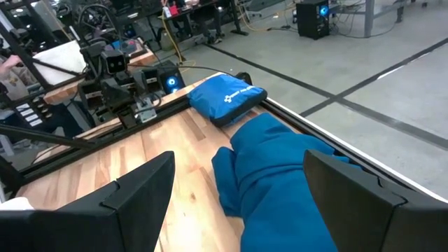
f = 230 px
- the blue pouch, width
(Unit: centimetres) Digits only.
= 14.9
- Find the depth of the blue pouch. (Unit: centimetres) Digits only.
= 59.9
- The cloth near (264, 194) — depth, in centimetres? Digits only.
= 32.9
